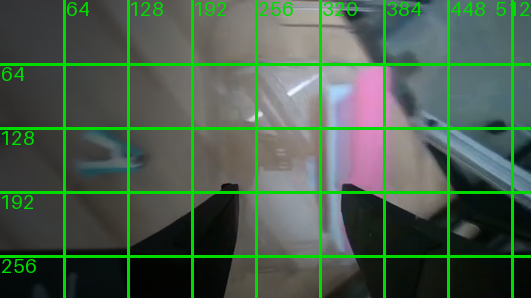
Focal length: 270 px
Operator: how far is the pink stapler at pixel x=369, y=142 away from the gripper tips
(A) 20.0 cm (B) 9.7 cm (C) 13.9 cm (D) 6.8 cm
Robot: C
